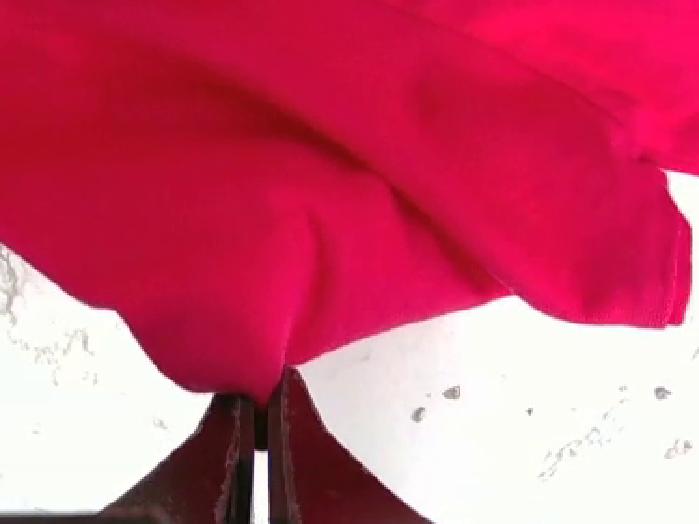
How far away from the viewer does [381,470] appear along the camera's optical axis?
23.0 cm

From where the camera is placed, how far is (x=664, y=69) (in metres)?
0.193

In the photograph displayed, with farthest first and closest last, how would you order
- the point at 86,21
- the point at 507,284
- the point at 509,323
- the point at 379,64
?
the point at 509,323 > the point at 507,284 > the point at 379,64 > the point at 86,21

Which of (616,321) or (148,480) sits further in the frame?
(616,321)

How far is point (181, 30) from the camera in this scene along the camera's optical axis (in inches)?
6.29

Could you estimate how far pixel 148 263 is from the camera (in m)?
0.165

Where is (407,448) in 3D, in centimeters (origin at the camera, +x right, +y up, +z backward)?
(1.8, -5.8, -22.9)

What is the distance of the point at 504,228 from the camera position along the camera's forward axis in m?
0.188

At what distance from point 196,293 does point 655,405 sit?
15.9cm

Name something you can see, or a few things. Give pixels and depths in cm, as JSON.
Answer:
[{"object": "red cloth", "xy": [278, 124], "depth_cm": 17.2}]

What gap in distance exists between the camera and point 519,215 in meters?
0.189

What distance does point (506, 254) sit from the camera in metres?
0.190

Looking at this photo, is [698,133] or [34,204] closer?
[34,204]

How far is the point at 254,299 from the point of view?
6.53 inches

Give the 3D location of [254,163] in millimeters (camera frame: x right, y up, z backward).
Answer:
(-22, 23, -169)

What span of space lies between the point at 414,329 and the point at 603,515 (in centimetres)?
10.5

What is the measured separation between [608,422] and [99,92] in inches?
7.25

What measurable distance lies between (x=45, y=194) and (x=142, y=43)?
4.0 cm
